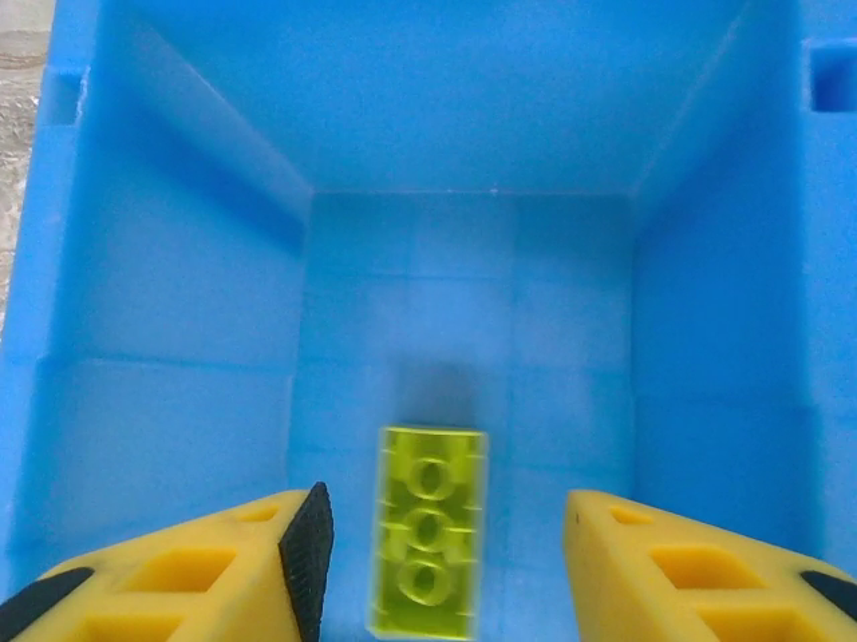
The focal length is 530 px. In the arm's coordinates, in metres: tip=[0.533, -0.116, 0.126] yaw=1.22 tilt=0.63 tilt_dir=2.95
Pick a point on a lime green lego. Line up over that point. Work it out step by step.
Lime green lego: at (433, 468)
Spot straight below the gripper: (470, 475)
Error right in the picture ~ -0.012 m
Error up in the picture ~ 0.002 m
Picture right, in the arm's axes = (cos(yaw), sin(yaw)) = (cos(1.22), sin(1.22)) = (0.344, 0.939)
Picture up, in the arm's axes = (-sin(yaw), cos(yaw)) = (-0.939, 0.344)
Move = error right * picture right + error up * picture up = -0.012 * (0.344, 0.939) + 0.002 * (-0.939, 0.344) = (-0.006, -0.011) m
New position = tip + move = (0.533, -0.116) + (-0.006, -0.011) = (0.527, -0.127) m
Distance to move = sqrt((-0.006)**2 + (-0.011)**2) = 0.013 m
Already lined up (within 0.02 m)? 0.013 < 0.02, so yes
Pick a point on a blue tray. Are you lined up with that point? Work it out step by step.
Blue tray: at (555, 226)
Spot straight below the gripper: (470, 475)
Error right in the picture ~ 0.031 m
Error up in the picture ~ 0.086 m
Picture right, in the arm's axes = (cos(yaw), sin(yaw)) = (cos(1.22), sin(1.22)) = (0.344, 0.939)
Picture up, in the arm's axes = (-sin(yaw), cos(yaw)) = (-0.939, 0.344)
Move = error right * picture right + error up * picture up = 0.031 * (0.344, 0.939) + 0.086 * (-0.939, 0.344) = (-0.070, 0.059) m
New position = tip + move = (0.533, -0.116) + (-0.070, 0.059) = (0.463, -0.057) m
Distance to move = sqrt((-0.070)**2 + 0.059**2) = 0.092 m
Lined up (within 0.02 m)? 0.092 >= 0.02, so no
